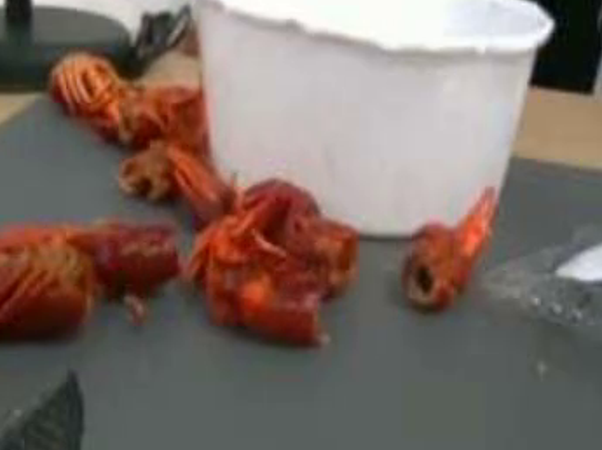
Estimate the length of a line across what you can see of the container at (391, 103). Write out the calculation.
Physical span: about 17.8 cm
Opposite edges: (205, 67), (515, 127)
Apparent span = sqrt((515 - 205)^2 + (127 - 67)^2) = 316 px
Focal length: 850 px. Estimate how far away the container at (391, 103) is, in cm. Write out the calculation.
Depth = focal length * physical span / apparent span = 850 * 17.8 / 316 = 47.9 cm
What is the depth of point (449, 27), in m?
0.601
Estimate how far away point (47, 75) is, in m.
0.663
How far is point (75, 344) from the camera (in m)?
0.359
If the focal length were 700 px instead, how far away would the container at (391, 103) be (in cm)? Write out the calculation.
Depth = focal length * physical span / apparent span = 700 * 17.8 / 316 = 39.4 cm
